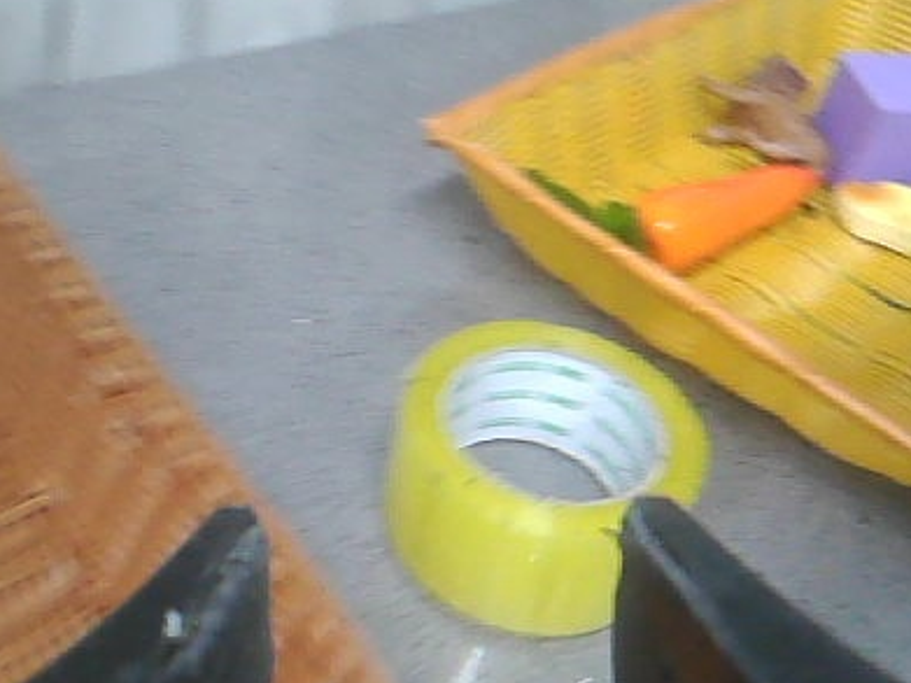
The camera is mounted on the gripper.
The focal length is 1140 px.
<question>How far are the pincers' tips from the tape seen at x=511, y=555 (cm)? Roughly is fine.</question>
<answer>26 cm</answer>
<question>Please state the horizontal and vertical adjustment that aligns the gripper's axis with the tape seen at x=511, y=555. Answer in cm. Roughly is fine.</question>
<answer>3 cm to the right, then 13 cm down</answer>
